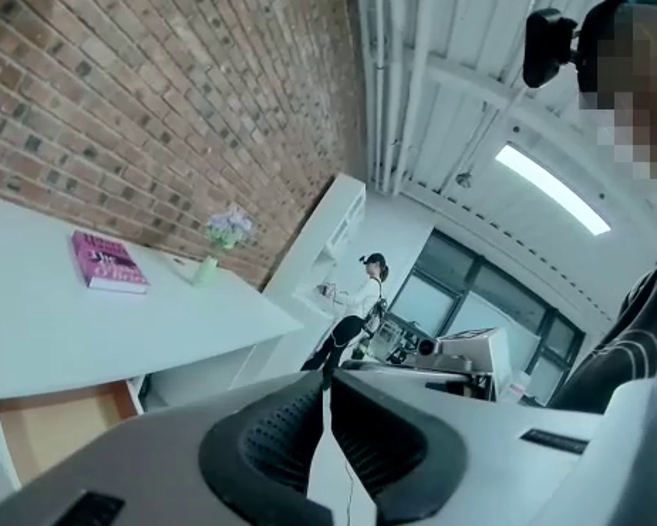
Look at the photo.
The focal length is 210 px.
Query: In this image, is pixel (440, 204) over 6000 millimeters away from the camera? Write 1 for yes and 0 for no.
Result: 0
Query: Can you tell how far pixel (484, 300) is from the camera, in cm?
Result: 322.8 centimeters
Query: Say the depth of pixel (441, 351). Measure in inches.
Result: 7.9 inches
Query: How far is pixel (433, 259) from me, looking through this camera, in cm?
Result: 346.5 centimeters
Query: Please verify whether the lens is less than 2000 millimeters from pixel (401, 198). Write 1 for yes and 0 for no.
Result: 0
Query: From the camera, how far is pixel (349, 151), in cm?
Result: 218.8 centimeters
